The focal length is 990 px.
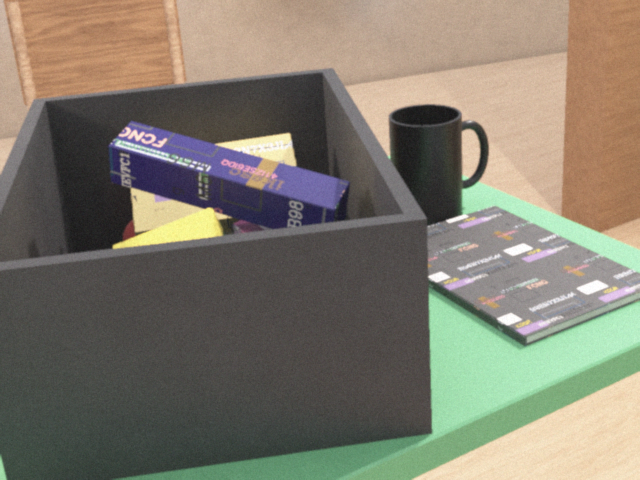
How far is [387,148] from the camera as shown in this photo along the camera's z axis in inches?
145.45

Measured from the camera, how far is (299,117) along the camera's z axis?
3.305 ft

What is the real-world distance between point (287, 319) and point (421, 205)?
40.2 centimetres

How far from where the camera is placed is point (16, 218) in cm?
75.7

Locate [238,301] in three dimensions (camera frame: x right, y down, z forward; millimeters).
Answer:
(-54, 40, 648)

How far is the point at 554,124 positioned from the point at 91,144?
10.060ft

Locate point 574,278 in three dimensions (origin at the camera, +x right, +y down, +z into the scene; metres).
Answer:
(0.231, 0.035, 0.896)

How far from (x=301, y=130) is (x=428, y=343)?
0.391 metres

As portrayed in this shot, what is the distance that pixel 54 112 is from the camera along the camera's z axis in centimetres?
97.0

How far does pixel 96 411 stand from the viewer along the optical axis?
2.186 feet

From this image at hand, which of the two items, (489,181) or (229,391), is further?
(489,181)

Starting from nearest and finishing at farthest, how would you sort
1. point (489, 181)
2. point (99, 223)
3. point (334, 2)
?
point (99, 223), point (489, 181), point (334, 2)

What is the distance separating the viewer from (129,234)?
949 millimetres

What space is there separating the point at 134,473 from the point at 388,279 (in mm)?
226

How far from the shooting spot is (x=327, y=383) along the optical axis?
683 mm

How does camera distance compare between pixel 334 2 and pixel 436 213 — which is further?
pixel 334 2

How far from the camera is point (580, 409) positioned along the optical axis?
2.107 m
